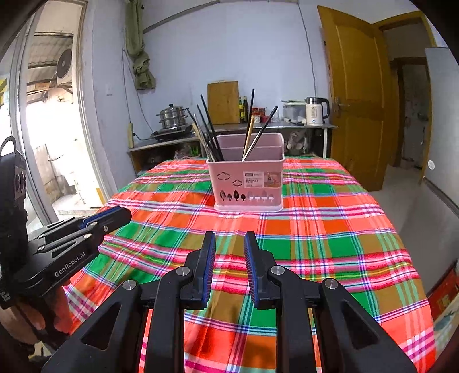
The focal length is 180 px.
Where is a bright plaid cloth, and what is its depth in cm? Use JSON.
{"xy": [330, 229], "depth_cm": 27.1}
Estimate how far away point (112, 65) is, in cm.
98.7
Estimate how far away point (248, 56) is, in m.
1.379
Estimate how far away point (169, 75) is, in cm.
150.5
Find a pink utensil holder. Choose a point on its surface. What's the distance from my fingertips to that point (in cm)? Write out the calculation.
Where the fingertips would meet: pixel (229, 241), depth ≈ 12.9 cm
Pink utensil holder: pixel (249, 185), depth ≈ 33.8 cm
Ahead = object depth - fingertip depth = 33.8 - 12.9 = 20.9 cm
Right of the fingertips ≈ 4.0 cm
Down from the fingertips ≈ -5.0 cm
Straight-line distance = √(ahead² + right² + down²) = √(20.9² + 4.0² + (-5.0)²) = 21.9 cm
